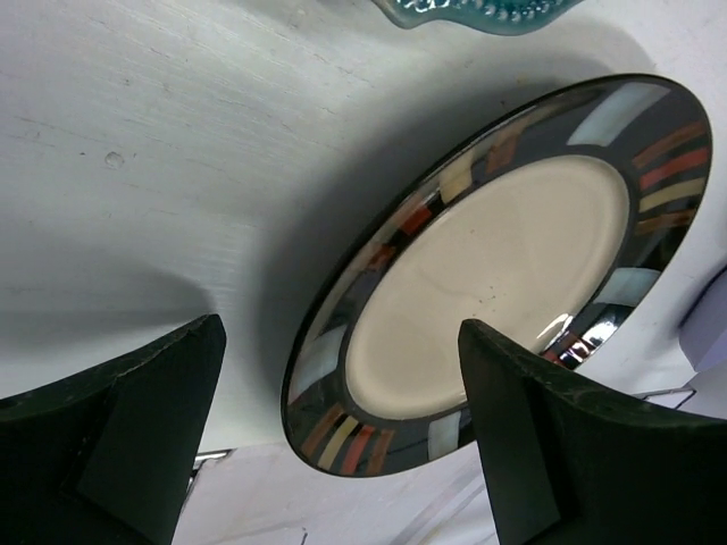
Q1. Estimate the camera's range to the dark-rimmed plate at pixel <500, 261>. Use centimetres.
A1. ~20.6 cm

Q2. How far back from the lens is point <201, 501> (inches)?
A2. ~9.2 in

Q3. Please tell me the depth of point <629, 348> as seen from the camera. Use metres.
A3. ~0.404 m

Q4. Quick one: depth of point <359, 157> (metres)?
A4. ~0.141 m

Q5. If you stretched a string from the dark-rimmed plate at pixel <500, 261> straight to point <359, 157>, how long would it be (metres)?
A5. ~0.098 m

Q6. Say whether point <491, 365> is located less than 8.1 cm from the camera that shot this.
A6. no

